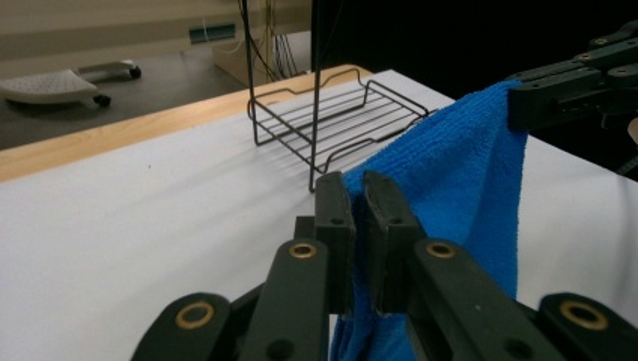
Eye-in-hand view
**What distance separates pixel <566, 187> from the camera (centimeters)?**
That's 39.7 centimeters.

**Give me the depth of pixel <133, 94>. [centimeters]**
Around 168.1 centimeters.

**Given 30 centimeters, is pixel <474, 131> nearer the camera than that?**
Yes

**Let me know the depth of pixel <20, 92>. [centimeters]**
Roughly 139.6 centimeters.

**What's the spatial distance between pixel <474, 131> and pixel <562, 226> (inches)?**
Straight line: 10.9 inches.

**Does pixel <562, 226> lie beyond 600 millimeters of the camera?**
No

